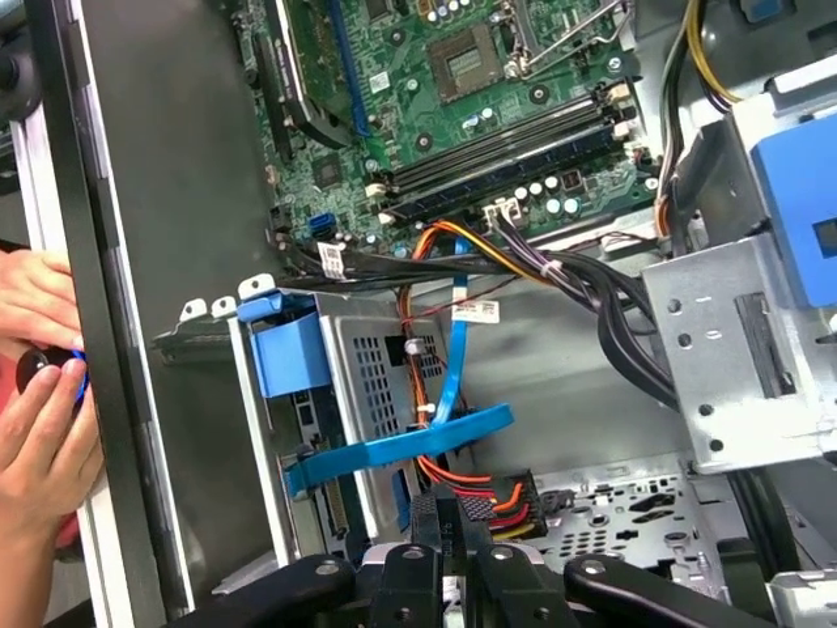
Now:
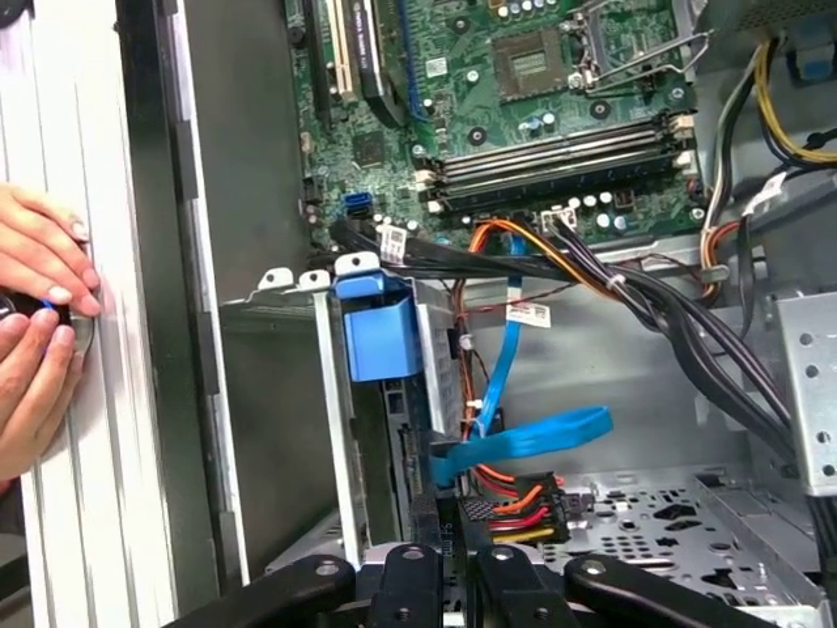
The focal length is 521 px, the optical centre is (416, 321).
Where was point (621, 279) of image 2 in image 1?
[556, 264]
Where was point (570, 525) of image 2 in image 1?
[548, 523]
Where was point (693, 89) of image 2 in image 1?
[635, 55]
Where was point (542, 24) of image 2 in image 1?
[472, 20]
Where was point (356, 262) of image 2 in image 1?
[255, 285]
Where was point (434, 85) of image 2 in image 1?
[379, 100]
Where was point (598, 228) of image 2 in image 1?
[550, 214]
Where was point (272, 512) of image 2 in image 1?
[238, 528]
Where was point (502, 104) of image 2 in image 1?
[444, 106]
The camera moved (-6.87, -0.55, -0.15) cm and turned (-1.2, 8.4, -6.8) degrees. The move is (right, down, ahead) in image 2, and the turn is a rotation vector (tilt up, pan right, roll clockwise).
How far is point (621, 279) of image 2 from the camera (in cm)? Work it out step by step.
In image 1: (556, 264)
Lens distortion: small
Corrected for the turn = (556, 264) rotated by (1.2, -8.4, 6.8) degrees = (483, 267)
Shift in x = 483 - 621 = -138 px
Pixels from centre = 483 - 416 = 67 px
Depth = (focal length * move right - pixels from centre * move ahead) / shift = (521 * (-6.87) - 67 * (-0.15)) / (-138) = (-3579.27 - (-10.05)) / (-138) = -3569.22 / (-138) = 25.9 cm
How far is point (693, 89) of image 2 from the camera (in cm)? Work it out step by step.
In image 1: (635, 55)
Lens distortion: small
Corrected for the turn = (635, 55) rotated by (1.2, -8.4, 6.8) degrees = (580, 78)
Shift in x = 580 - 693 = -113 px
Pixels from centre = 580 - 416 = 164 px
Depth = (focal length * move right - pixels from centre * move ahead) / shift = (521 * (-6.87) - 164 * (-0.15)) / (-113) = (-3579.27 - (-24.6)) / (-113) = -3554.67 / (-113) = 31.5 cm
